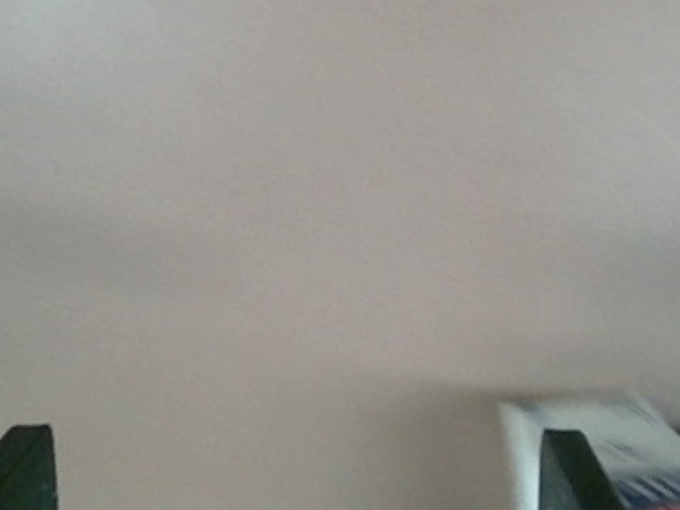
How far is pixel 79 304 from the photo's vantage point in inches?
18.04

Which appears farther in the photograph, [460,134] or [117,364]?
[117,364]

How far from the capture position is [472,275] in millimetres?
444

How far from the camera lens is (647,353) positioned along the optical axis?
44.6 centimetres

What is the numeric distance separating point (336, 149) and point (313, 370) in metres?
0.121

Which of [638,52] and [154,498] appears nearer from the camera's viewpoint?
[638,52]

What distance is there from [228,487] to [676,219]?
283mm

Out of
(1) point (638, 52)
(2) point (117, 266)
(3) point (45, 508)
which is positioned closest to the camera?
(3) point (45, 508)

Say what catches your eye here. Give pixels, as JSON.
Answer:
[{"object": "milk", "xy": [606, 445]}]

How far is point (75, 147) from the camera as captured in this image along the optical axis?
0.445 m

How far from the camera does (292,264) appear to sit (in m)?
0.448

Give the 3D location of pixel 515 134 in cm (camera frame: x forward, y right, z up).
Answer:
(43.1, 9.3, 6.4)

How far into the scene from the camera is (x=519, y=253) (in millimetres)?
441

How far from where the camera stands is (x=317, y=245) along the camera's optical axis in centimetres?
44.6

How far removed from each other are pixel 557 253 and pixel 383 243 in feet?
0.305

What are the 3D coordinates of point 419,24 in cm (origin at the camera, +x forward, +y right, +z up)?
(42.5, 4.2, 12.2)

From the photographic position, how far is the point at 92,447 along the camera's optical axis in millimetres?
470

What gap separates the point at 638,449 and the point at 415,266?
140mm
